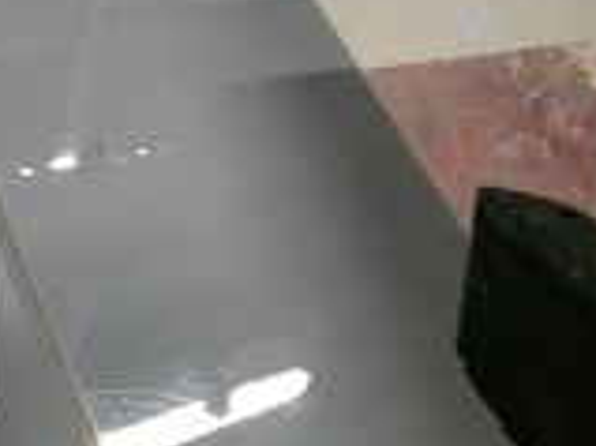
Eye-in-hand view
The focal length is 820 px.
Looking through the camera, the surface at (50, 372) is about 12.0 centimeters away.
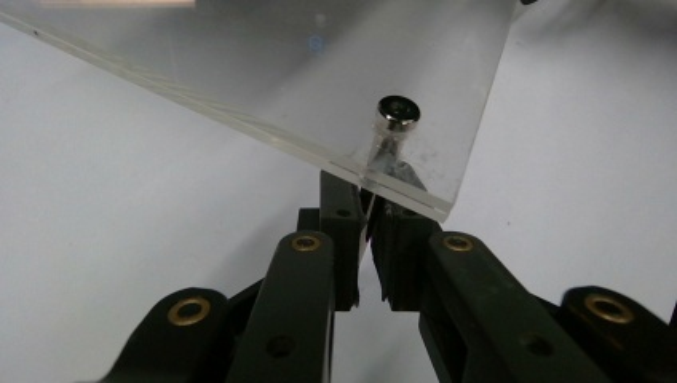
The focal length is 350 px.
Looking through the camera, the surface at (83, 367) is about 10.7 centimeters away.
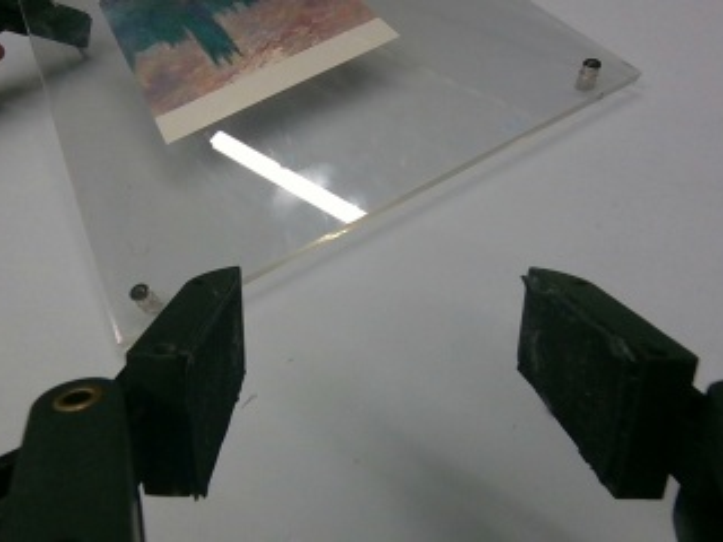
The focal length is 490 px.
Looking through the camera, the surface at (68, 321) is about 20.3 centimeters away.
